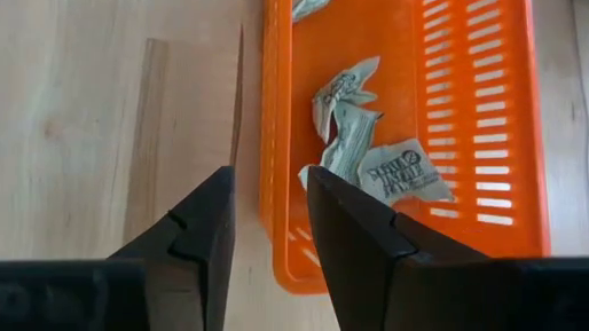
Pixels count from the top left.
what depth is the flatter packet seen at (398, 172) at
174mm.

Not the length, the width: how wide is the flatter packet seen at (398, 172)?
27mm.

Need the flatter packet seen at (398, 172)'s length.
38mm.

